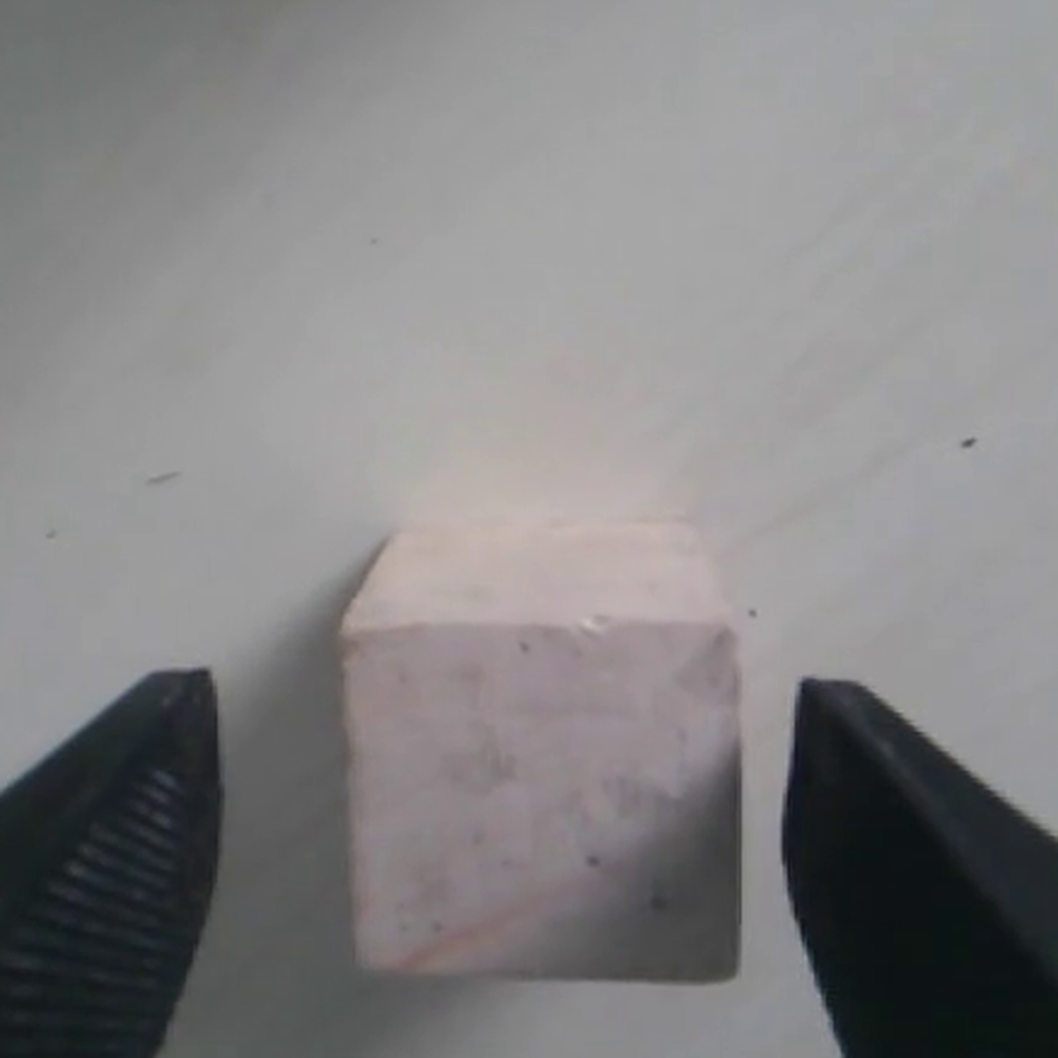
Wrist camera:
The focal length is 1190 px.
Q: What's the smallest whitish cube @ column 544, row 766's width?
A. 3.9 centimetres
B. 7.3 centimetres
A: A
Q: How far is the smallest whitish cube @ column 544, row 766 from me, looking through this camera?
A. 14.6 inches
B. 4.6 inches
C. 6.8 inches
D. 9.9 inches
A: B
